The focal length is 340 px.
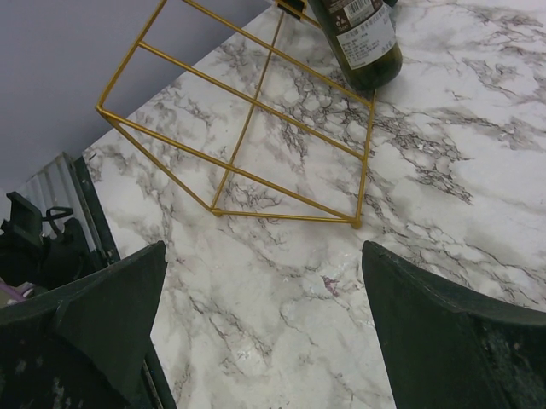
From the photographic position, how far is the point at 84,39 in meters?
0.566

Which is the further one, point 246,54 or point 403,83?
point 246,54

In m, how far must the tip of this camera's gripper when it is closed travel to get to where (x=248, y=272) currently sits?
0.257

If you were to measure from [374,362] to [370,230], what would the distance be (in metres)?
0.135

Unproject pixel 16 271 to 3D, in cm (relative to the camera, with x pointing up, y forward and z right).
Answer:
(-7.9, 40.6, -31.9)

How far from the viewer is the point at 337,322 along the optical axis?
0.336m

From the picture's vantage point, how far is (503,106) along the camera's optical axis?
1.272ft

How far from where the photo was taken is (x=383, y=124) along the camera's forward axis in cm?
43.4

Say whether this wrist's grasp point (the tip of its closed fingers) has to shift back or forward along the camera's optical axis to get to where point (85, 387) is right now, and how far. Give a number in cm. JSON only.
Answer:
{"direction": "back", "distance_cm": 6.1}

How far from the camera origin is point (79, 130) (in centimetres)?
65.7

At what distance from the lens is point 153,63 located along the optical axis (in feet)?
2.130

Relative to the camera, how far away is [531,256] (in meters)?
0.305

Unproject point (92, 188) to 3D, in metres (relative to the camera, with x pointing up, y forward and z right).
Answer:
(0.032, 0.588, -0.324)

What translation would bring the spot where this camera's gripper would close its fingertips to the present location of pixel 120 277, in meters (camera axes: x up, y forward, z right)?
(-0.003, -0.041, -0.045)

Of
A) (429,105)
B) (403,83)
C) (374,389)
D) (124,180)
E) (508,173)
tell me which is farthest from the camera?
(124,180)

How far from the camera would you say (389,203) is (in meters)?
0.379

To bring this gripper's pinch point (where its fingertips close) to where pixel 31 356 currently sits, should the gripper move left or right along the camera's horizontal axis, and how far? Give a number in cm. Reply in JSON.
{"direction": "left", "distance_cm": 4.5}

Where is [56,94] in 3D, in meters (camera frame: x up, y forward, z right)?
(0.204, 0.596, -0.395)

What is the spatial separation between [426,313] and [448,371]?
0.014 meters

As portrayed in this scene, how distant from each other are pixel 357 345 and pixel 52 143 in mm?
660

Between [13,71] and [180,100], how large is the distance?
0.873 feet

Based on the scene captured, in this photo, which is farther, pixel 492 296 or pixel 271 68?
pixel 271 68

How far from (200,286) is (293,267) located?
0.392 feet

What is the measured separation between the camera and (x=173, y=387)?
0.363 meters

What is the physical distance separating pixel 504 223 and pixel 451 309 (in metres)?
0.316

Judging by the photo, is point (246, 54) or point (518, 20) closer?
point (518, 20)

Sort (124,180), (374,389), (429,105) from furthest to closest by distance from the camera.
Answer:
1. (124,180)
2. (429,105)
3. (374,389)
